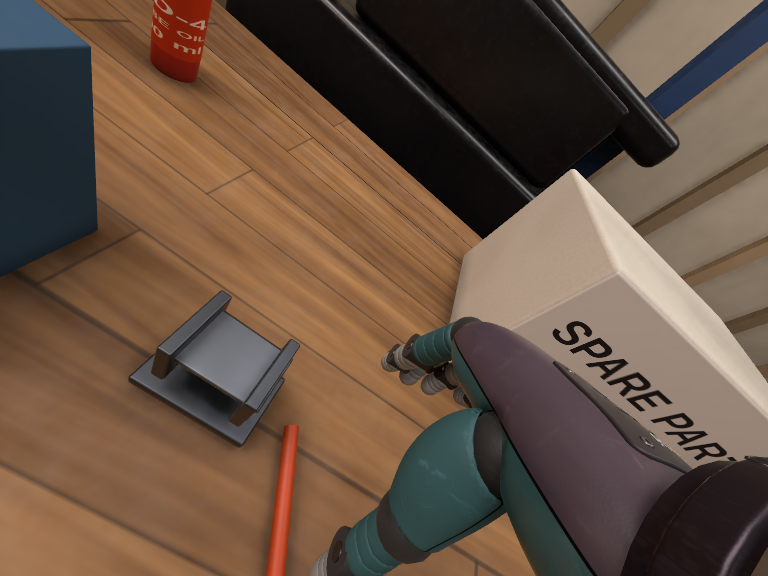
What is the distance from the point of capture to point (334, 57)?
135.8 centimetres

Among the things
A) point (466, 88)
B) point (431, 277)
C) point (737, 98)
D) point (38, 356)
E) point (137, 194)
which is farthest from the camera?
point (737, 98)

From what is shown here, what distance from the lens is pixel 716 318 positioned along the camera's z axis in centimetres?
65.0

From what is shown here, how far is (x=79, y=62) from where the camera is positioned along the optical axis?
0.711 feet

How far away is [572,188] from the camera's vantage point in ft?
1.834

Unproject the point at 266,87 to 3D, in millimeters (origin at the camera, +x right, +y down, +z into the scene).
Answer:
(-260, -444, 697)

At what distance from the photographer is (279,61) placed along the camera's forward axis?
79.6 cm

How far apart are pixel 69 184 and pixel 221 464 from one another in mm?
286

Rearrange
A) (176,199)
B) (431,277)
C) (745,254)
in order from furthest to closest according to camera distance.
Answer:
(745,254), (431,277), (176,199)

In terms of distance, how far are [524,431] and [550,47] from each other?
5.114ft

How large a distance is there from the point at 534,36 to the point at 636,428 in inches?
60.90

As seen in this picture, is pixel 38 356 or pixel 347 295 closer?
pixel 38 356

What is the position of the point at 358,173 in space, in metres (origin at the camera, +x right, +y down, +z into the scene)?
(-0.059, -0.265, 0.728)

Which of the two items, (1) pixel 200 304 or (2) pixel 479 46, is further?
(2) pixel 479 46

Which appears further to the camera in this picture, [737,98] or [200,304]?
[737,98]

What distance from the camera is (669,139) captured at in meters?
1.249

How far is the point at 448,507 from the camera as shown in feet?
0.286

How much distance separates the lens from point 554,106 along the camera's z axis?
1281 millimetres

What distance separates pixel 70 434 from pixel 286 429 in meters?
0.173

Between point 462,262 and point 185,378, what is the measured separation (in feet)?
2.060

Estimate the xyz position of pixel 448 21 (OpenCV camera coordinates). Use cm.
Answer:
(25.0, -103.2, 122.0)

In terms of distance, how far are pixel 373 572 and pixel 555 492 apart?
84 mm

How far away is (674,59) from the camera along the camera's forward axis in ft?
5.718
